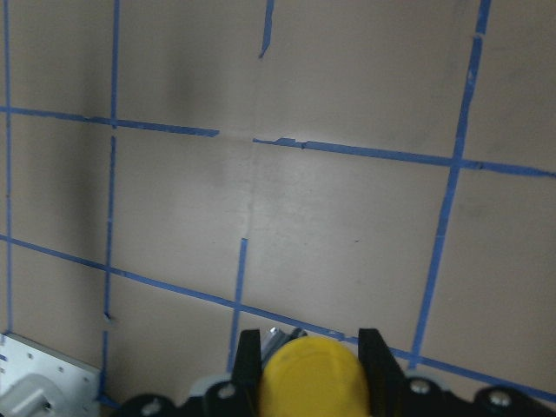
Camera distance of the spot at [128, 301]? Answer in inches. Around 25.9 inches.
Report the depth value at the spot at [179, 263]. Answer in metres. That's 0.607 metres.
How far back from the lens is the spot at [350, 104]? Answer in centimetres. Roughly 47.9 centimetres from the viewpoint.
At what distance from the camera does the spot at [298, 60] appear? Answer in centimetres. That's 49.5 centimetres.
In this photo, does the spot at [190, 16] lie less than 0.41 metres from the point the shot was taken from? No.
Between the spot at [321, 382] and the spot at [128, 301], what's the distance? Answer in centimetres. Best guess: 60.1 centimetres.
